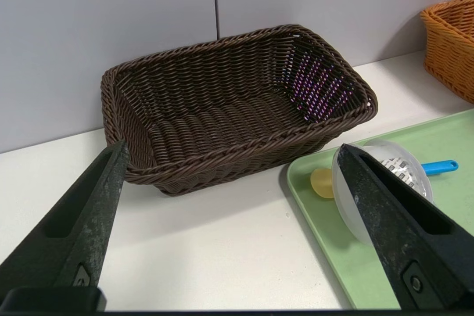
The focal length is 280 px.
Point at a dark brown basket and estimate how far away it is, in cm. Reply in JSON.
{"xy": [227, 105], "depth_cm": 45.0}
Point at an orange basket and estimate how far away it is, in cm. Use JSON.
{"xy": [447, 60], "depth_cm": 43.0}
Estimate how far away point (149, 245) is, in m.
0.33
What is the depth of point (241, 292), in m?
0.29
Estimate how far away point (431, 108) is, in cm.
43.0
